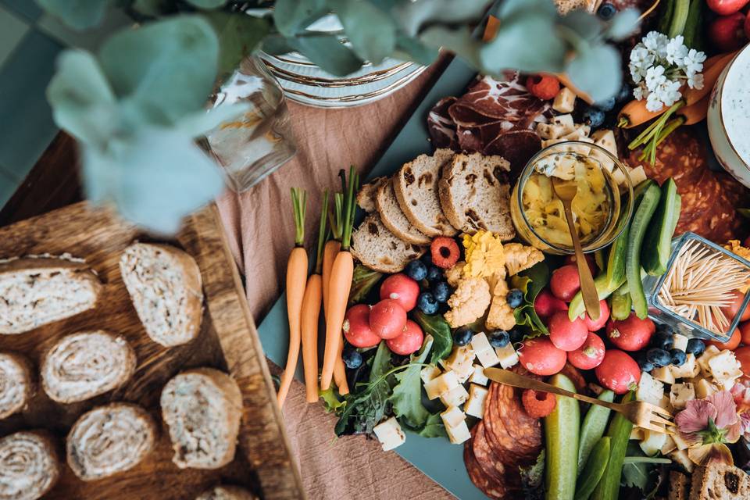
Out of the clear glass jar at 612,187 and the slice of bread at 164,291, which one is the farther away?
The clear glass jar is the more distant one.
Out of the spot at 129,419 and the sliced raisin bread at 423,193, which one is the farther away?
The sliced raisin bread at 423,193 is the more distant one.
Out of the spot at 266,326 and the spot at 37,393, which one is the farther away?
The spot at 266,326 is the more distant one.
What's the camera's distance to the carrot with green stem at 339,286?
It's 622 mm away.
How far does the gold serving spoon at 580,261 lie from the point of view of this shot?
Roughly 594 mm.
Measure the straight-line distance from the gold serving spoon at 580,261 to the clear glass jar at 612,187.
Around 67 mm, point to point.
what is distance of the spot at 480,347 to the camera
The spot at 480,347 sits about 638 mm away.
